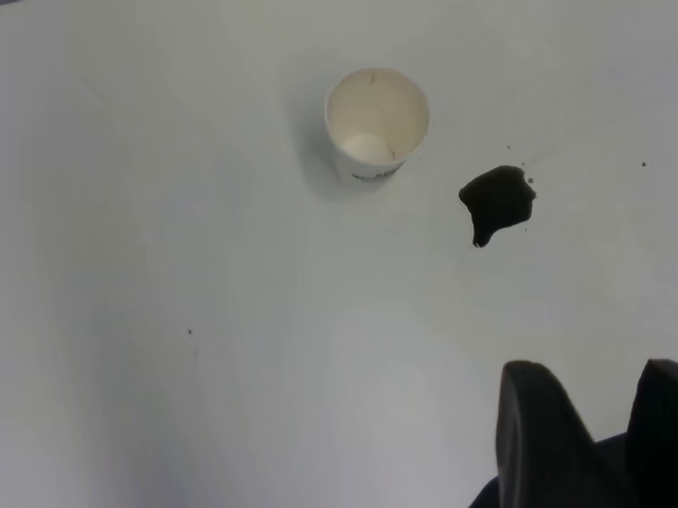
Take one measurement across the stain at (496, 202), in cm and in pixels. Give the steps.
Real span: about 6.9 cm
Edges: (471, 216), (529, 184)
Apparent span = sqrt((529 - 471)^2 + (216 - 184)^2) = 66 px
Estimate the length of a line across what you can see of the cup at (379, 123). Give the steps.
Real span: about 8.9 cm
Edges: (361, 69), (395, 170)
Apparent span = sqrt((395 - 361)^2 + (170 - 69)^2) = 107 px
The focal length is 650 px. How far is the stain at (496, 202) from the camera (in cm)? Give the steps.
Distance = focal length * real span / apparent span = 650 * 6.9 / 66 = 68.0 cm
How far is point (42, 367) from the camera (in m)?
0.58
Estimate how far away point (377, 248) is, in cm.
63.2
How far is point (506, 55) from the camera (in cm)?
68.4
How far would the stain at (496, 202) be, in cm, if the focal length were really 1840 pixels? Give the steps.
Distance = focal length * real span / apparent span = 1840 * 6.9 / 66 = 192.4 cm
